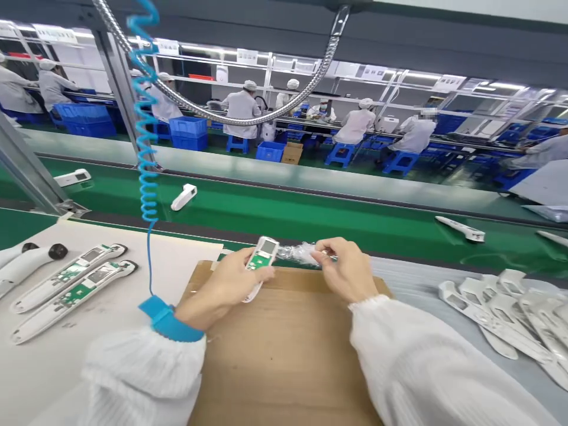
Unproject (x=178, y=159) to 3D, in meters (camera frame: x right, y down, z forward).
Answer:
(-0.542, -0.366, 0.877)

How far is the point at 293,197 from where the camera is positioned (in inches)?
23.12

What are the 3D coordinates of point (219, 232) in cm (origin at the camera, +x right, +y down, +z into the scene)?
(-14.5, 5.7, 39.7)

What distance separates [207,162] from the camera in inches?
39.29

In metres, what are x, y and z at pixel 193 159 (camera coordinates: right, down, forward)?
(-0.485, -0.377, 0.924)

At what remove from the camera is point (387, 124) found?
3.219m

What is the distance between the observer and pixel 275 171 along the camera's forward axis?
4.624 ft

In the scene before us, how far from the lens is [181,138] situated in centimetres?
269.3

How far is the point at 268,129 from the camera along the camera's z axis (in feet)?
10.136

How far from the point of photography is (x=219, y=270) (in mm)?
232

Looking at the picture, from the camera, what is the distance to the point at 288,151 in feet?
10.102

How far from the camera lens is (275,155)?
295.8 cm
